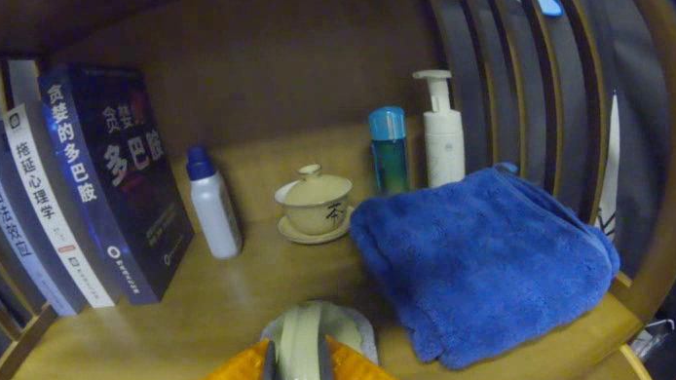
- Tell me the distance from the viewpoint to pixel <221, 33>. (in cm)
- Pixel <221, 33> sits about 33.4 cm away.
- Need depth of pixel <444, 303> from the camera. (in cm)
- Maybe 15.9 cm.
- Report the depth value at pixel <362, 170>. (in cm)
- About 42.4 cm from the camera.
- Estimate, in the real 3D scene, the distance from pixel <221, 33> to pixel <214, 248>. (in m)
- ~0.299 m
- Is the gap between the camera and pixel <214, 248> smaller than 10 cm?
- No.
